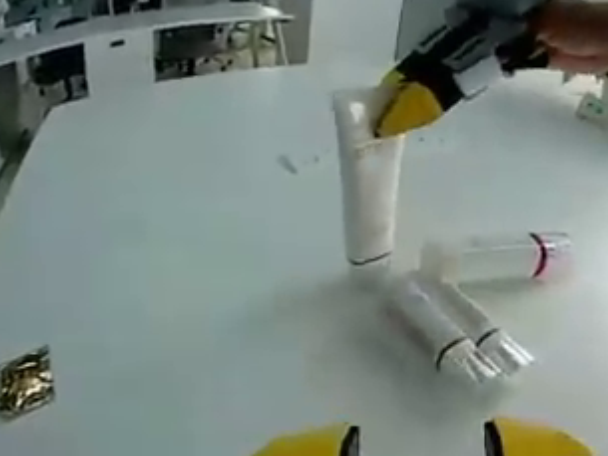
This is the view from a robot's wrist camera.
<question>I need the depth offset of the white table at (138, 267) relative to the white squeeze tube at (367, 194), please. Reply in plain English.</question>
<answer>Depth difference is 83 mm.</answer>
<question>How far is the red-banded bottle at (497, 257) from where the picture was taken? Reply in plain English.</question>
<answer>I'd estimate 369 mm.</answer>
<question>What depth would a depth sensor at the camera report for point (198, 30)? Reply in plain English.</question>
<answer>The depth is 2859 mm.</answer>
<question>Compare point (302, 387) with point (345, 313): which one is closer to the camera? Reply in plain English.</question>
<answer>Point (302, 387) sits closer.</answer>
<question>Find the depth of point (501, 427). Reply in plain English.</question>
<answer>93 mm, roughly.</answer>
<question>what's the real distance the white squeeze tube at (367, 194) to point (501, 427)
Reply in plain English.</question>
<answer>That's roughly 248 mm.</answer>
